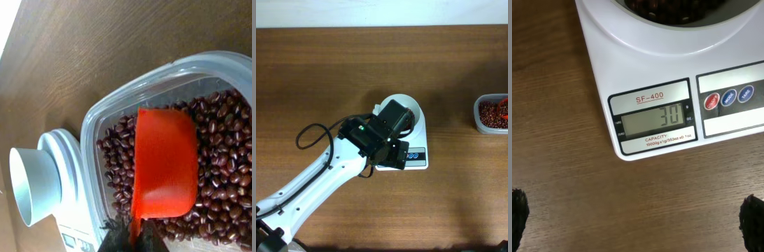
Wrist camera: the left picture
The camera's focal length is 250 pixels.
the red-brown beans seen at (233, 179) offset from the jaw tips along pointing direction (metres) = 0.050
end effector lateral offset to the red-brown beans seen at (233, 179) (metres; count right as positive) = 0.054
